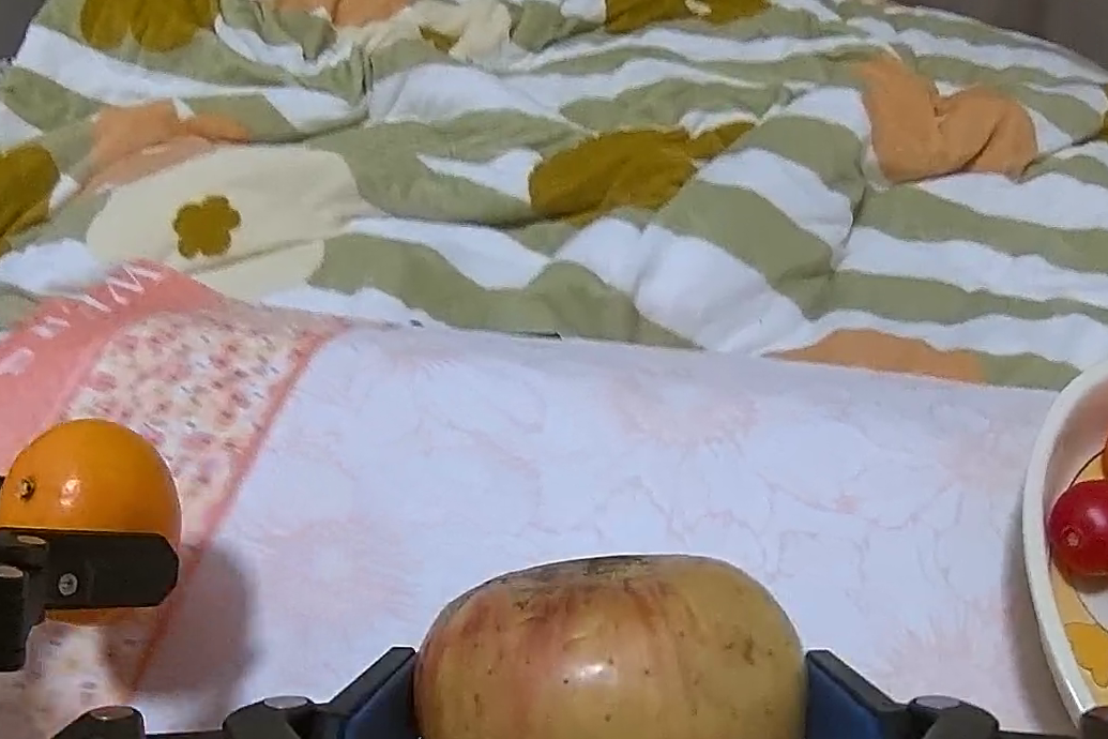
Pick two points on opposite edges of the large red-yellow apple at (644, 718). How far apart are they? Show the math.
Real size ≈ 6.2 cm
Opposite edges: (416, 718), (804, 718)
Size in pixels = 804 - 416 = 388 px
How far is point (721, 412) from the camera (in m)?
0.277
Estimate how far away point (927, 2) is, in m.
1.082
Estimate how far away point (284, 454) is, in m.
0.271
